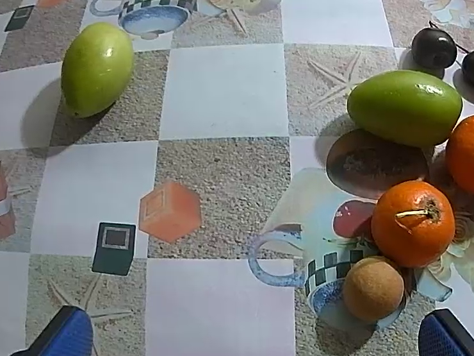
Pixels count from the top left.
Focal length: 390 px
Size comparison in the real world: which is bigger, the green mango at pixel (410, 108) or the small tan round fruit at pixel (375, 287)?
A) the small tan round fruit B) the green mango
B)
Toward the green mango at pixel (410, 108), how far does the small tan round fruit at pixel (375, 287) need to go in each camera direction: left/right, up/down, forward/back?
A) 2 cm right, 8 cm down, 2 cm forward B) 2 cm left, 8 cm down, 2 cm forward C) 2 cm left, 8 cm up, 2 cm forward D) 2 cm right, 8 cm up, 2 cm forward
D)
